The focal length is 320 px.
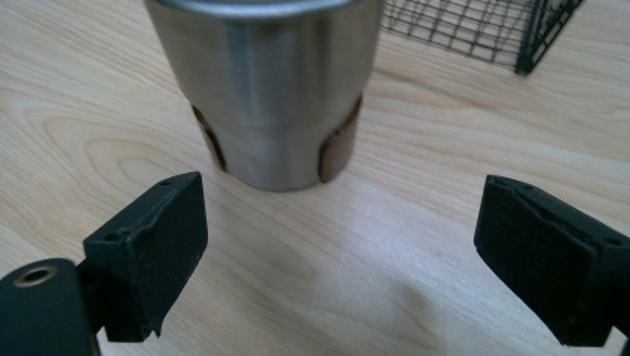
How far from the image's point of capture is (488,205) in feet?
0.281

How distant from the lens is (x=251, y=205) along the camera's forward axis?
0.460 feet

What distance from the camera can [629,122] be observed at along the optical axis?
16.8 cm

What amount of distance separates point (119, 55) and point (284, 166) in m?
0.140

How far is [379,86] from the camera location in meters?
0.180

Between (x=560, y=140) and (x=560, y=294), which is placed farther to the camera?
(x=560, y=140)

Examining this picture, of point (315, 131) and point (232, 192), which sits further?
point (232, 192)

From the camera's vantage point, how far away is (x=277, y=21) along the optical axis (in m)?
0.074

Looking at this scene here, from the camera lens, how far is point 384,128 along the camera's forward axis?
0.164 meters

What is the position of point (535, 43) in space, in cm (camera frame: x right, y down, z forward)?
(13.6, -8.3, 19.5)

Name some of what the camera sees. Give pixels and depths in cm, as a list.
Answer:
- steel cup [271,89]: 9.3 cm

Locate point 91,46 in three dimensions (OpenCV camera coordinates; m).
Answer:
(-0.136, -0.081, 0.196)

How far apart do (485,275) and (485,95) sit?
10.2 cm

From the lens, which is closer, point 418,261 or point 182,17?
point 182,17

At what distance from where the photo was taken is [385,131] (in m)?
0.163

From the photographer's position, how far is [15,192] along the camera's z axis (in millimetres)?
141

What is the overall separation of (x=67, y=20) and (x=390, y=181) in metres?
0.232

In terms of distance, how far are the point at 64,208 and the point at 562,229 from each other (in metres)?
0.174
